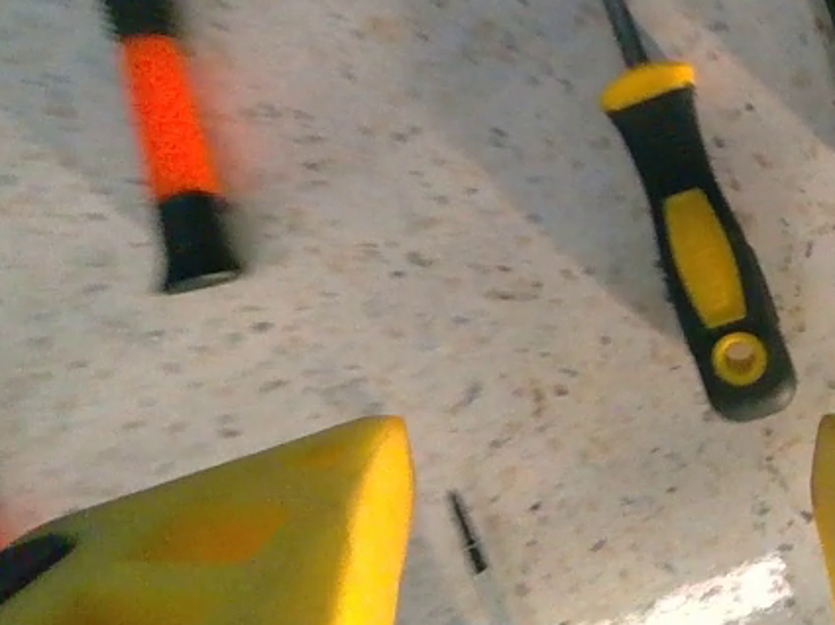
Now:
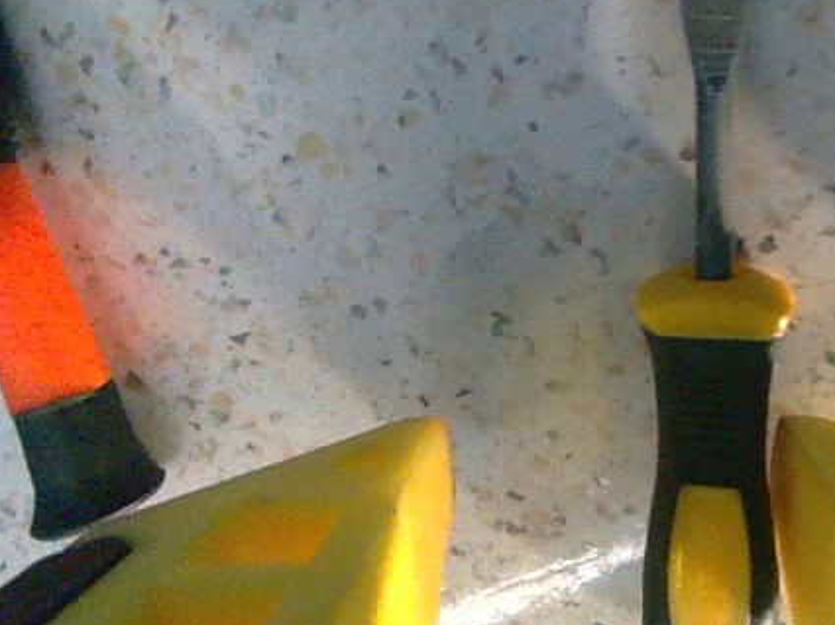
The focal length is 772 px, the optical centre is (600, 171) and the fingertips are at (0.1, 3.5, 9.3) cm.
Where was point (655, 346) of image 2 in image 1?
[615, 119]
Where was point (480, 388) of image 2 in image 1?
[484, 186]
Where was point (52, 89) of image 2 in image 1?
out of view
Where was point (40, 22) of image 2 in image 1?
out of view
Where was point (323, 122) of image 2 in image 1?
[385, 8]
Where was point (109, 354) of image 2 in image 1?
[216, 181]
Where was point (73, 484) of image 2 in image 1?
[187, 249]
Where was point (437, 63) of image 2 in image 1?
out of view
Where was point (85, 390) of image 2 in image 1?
[203, 190]
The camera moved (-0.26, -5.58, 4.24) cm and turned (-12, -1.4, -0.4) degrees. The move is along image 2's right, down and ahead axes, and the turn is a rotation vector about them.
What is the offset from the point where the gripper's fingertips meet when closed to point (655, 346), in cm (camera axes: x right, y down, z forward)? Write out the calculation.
In image 1: (615, 119)
Lens distortion: small
With the camera's turn undone = (615, 119) rotated by (12, 1.4, 0.4) degrees = (636, -48)
Parallax in y = -48 − 346 = -394 px
Pixels from centre = -48 − 171 = -219 px
Depth = (focal length × move down − pixels from centre × move ahead) ÷ parallax = (772 × (-5.58) − (-219) × 4.24) ÷ (-394) = (-4307.76 − (-928.56)) ÷ (-394) = -3379.2 ÷ (-394) = 8.6 cm
Right of the camera = (x − centre x) × depth ÷ focal length = (655 − 600) × 8.6 ÷ 772 = 0.6 cm
Down from the camera = (y − centre y) × depth ÷ focal length = (346 − 171) × 8.6 ÷ 772 = 1.9 cm
From the fingertips = (right, down, depth) − fingertips = (0.6, 1.9, 8.6) − (0.1, 3.5, 9.3) = (0.5, -1.6, -0.7) cm
Between the fingers? maybe
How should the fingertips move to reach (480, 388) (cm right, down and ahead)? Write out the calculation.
In image 1: (484, 186)
Lens distortion: small
With the camera's turn undone = (484, 186) rotated by (12, 1.4, 0.4) degrees = (502, 22)
Parallax in y = 22 − 388 = -366 px
Pixels from centre = 22 − 171 = -149 px
Depth = (focal length × move down − pixels from centre × move ahead) ÷ parallax = (772 × (-5.58) − (-149) × 4.24) ÷ (-366) = (-4307.76 − (-631.76)) ÷ (-366) = -3676 ÷ (-366) = 10.0 cm
Right of the camera = (x − centre x) × depth ÷ focal length = (480 − 600) × 10.0 ÷ 772 = -1.6 cm
Down from the camera = (y − centre y) × depth ÷ focal length = (388 − 171) × 10.0 ÷ 772 = 2.8 cm
From the fingertips = (right, down, depth) − fingertips = (-1.6, 2.8, 10.0) − (0.1, 3.5, 9.3) = (-1.7, -0.7, 0.7) cm
Between the fingers? maybe
